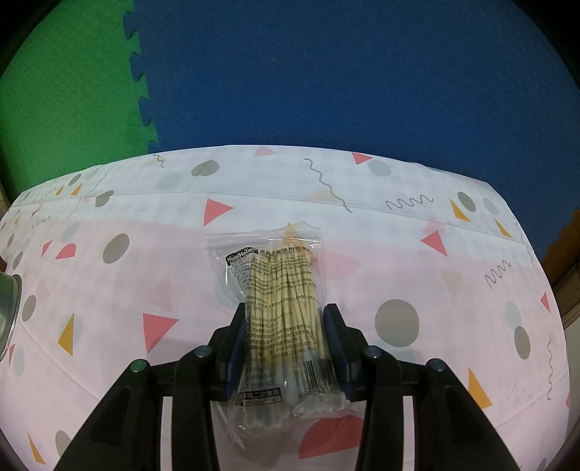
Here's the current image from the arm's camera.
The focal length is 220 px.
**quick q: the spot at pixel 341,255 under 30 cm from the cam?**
yes

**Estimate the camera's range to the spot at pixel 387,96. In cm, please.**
19.0 cm

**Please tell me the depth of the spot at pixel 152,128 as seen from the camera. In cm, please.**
24.1 cm

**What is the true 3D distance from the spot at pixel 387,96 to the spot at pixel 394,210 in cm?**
14.1 cm

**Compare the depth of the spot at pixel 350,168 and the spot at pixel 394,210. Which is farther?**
the spot at pixel 350,168

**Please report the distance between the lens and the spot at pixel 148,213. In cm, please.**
17.6 cm

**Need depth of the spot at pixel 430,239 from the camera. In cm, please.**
16.2 cm

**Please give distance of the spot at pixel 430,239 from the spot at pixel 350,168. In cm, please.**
11.1 cm

